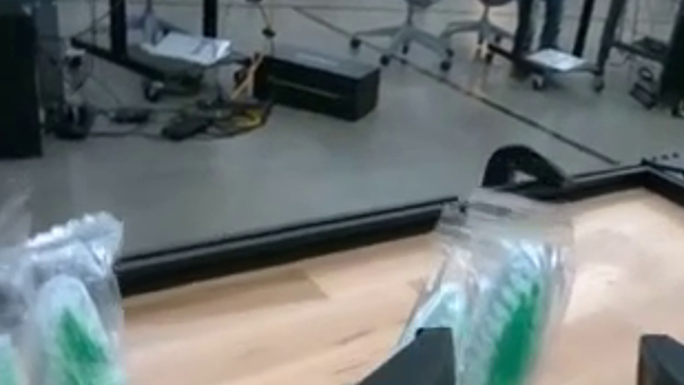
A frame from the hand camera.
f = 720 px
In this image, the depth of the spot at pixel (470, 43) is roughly 462 centimeters.
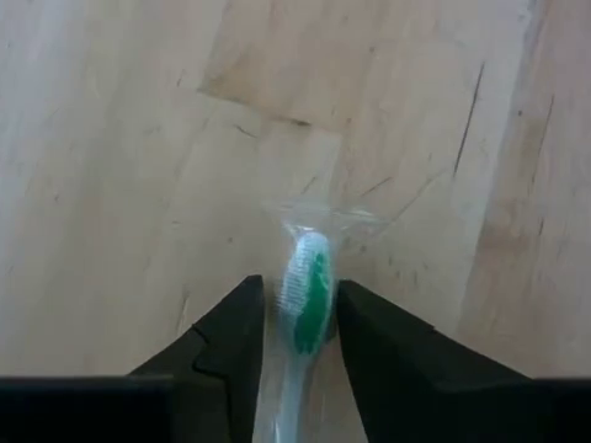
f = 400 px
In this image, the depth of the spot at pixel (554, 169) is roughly 13 centimeters.
